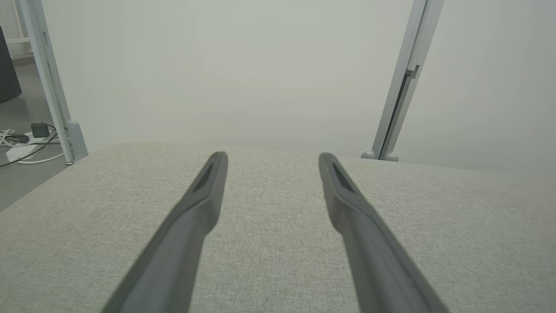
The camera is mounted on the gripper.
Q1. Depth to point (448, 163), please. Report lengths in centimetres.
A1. Along the camera's viewing axis, point (448, 163) is 71.3 centimetres out.

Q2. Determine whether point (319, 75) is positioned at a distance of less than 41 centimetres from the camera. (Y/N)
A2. N.

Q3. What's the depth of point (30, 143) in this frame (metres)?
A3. Point (30, 143) has a depth from the camera of 1.003 metres.

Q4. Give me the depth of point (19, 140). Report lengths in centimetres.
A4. In this image, the depth of point (19, 140) is roughly 100.0 centimetres.

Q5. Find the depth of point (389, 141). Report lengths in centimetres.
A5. Point (389, 141) has a depth from the camera of 70.1 centimetres.

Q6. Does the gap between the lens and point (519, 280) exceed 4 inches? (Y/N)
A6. Y.

